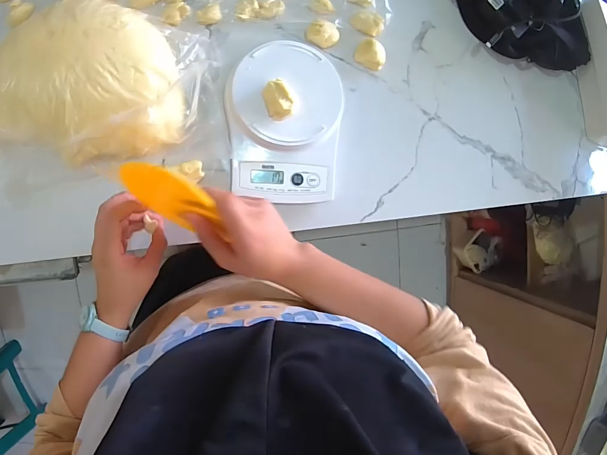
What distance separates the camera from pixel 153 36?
36.0 centimetres

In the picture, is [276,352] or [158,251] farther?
[158,251]

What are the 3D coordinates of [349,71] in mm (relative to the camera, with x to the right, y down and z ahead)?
(65, -200, 447)

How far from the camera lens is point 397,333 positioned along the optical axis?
34.9 centimetres

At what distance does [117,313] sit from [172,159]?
0.191m

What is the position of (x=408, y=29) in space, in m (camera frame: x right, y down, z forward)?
(0.160, -0.280, 0.462)

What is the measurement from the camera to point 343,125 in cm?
45.4

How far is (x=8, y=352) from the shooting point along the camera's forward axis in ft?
3.241

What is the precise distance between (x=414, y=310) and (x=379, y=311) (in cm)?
3.9

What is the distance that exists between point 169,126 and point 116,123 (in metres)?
0.061

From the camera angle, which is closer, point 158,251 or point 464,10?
point 158,251

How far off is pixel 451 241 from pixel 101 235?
52.32 inches

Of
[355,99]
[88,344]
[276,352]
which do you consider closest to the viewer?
[276,352]

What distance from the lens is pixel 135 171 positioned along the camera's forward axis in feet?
0.923

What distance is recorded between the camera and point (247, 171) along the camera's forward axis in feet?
1.357

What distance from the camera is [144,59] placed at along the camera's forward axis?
0.347 meters

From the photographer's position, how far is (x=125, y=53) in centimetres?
33.2

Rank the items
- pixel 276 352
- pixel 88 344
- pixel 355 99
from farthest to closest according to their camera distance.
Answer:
pixel 355 99
pixel 88 344
pixel 276 352

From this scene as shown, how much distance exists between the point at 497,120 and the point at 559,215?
2.026 feet

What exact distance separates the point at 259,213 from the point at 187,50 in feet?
0.725

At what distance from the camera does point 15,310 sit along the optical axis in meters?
1.035

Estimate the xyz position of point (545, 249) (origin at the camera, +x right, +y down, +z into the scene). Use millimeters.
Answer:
(749, 61, 958)
